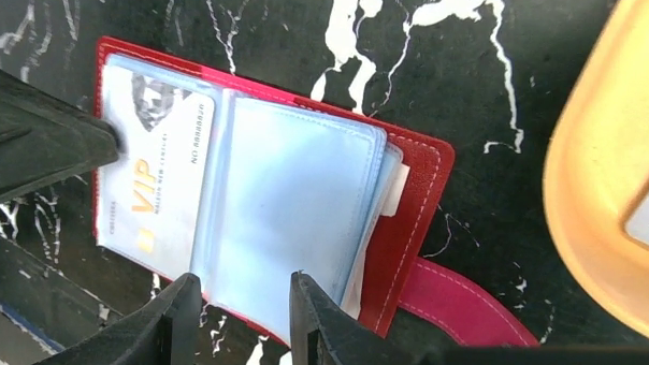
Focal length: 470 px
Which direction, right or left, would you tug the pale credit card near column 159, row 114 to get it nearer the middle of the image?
right
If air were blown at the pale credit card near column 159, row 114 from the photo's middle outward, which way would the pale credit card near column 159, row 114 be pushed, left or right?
left
